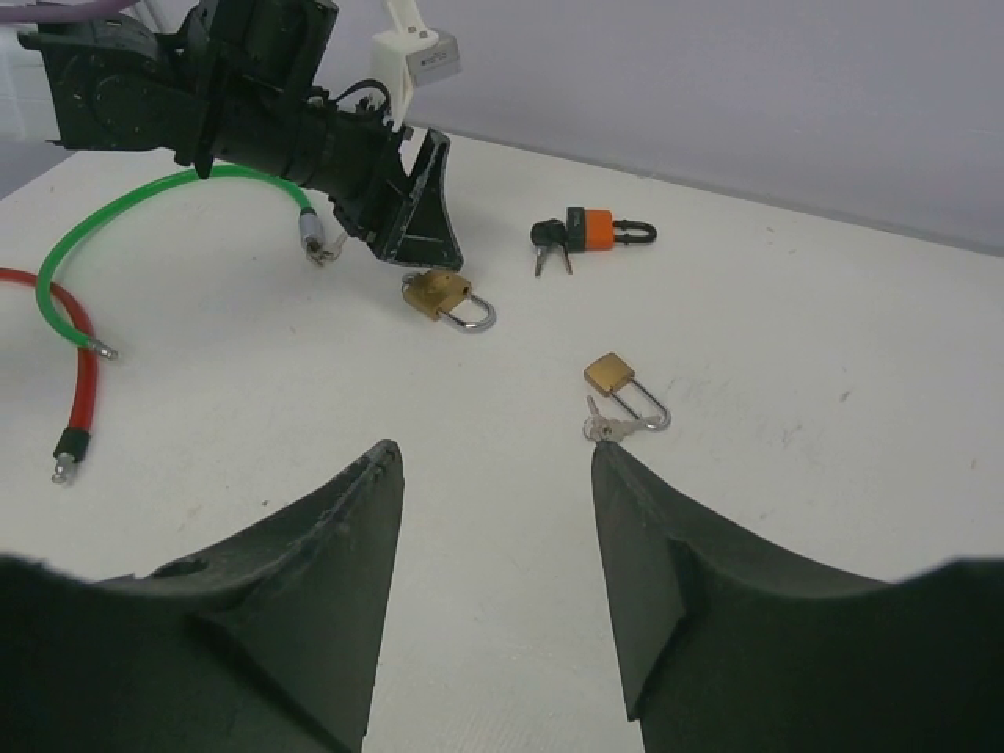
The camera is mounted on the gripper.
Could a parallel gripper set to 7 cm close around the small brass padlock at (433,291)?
yes

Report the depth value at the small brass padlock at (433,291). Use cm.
53.2 cm

